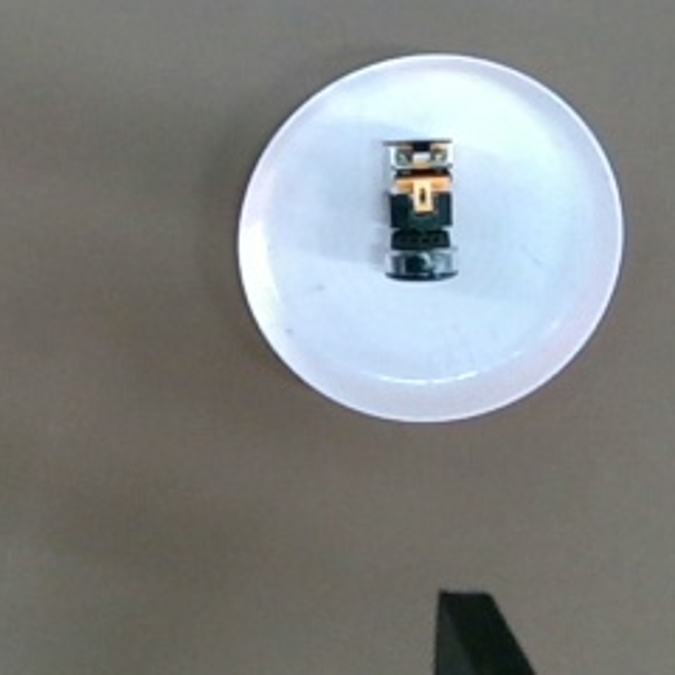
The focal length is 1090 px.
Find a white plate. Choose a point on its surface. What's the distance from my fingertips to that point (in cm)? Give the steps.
Where the fingertips would meet: at (126, 617), depth ≈ 16.4 cm
White plate: at (462, 344), depth ≈ 55.6 cm
Ahead = object depth - fingertip depth = 55.6 - 16.4 = 39.2 cm
Right of the fingertips ≈ 14.6 cm
Down from the fingertips ≈ 0.3 cm
Straight-line distance = √(ahead² + right² + down²) = √(39.2² + 14.6² + 0.3²) = 41.8 cm
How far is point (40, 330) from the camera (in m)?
0.57
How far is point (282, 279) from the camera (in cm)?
55.3
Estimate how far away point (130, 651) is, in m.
0.62
